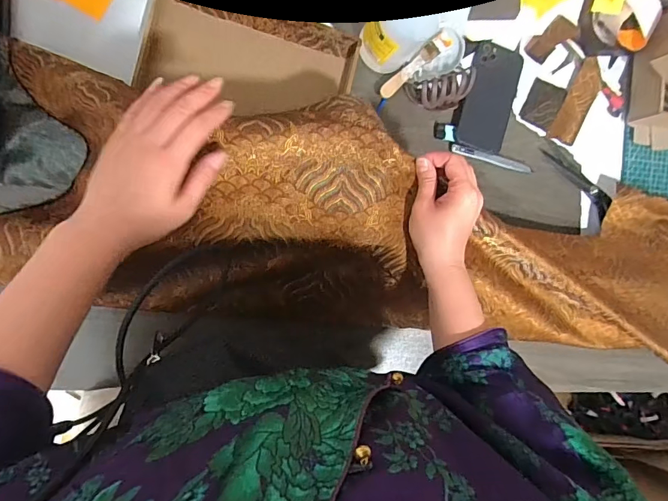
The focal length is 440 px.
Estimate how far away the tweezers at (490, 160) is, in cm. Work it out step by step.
Opposite edges: (450, 146), (531, 170)
Real size across the view ≈ 13.4 cm
Apparent size = sqrt((531 - 450)^2 + (170 - 146)^2) = 84 px
Depth = focal length * real size / apparent size = 440 * 13.4 / 84 = 70.2 cm
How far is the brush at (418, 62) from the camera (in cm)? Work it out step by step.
Opposite edges: (379, 95), (450, 34)
Real size across the view ≈ 13.8 cm
Apparent size = sqrt((450 - 379)^2 + (95 - 34)^2) = 94 px
Depth = focal length * real size / apparent size = 440 * 13.8 / 94 = 64.6 cm
